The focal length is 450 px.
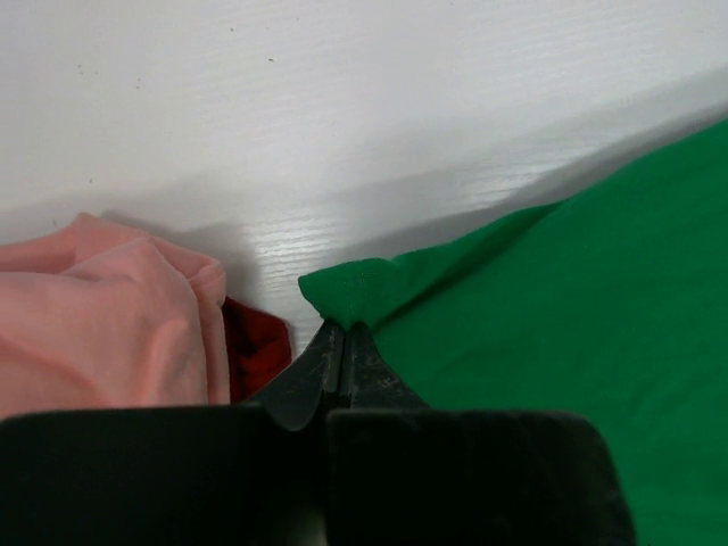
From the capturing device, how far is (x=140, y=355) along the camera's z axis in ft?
0.53

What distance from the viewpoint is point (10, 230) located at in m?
0.21

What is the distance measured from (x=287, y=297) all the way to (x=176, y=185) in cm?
7.4

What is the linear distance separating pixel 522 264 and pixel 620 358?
66 mm

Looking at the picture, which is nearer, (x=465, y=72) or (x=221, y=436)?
(x=221, y=436)

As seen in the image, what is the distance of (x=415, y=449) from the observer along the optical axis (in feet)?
0.10

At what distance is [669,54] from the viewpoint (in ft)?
0.66

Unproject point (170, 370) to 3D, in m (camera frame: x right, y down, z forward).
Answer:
(-0.072, 0.033, 0.163)

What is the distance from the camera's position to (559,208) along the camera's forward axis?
0.623ft

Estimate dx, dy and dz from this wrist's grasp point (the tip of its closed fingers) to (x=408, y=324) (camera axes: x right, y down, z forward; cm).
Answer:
(2.3, 0.3, 3.8)

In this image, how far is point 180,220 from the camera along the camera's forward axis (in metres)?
0.21

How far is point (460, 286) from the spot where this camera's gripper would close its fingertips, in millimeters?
62

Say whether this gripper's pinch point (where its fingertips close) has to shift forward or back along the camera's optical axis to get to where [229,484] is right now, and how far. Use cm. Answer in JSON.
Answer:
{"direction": "back", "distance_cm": 11.4}

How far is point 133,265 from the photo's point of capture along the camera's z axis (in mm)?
155

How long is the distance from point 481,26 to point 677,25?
0.292ft

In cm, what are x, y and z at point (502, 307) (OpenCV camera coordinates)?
(5.9, 1.2, 19.4)

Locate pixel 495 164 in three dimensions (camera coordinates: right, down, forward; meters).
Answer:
(0.060, -0.054, 0.208)

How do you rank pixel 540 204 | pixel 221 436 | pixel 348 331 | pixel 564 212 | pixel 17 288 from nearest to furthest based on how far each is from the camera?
pixel 221 436 → pixel 348 331 → pixel 17 288 → pixel 564 212 → pixel 540 204

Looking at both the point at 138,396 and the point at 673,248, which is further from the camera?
the point at 673,248

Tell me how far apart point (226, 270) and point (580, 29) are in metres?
0.20

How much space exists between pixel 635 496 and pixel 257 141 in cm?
24.6

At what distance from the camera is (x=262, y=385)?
0.671 ft

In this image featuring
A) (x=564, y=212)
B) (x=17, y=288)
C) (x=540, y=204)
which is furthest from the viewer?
(x=540, y=204)

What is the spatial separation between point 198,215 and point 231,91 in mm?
60

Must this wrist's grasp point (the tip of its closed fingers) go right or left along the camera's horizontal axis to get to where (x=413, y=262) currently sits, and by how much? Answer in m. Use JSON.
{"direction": "right", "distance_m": 0.025}

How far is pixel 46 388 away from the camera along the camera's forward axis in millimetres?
162

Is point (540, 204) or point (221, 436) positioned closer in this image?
point (221, 436)
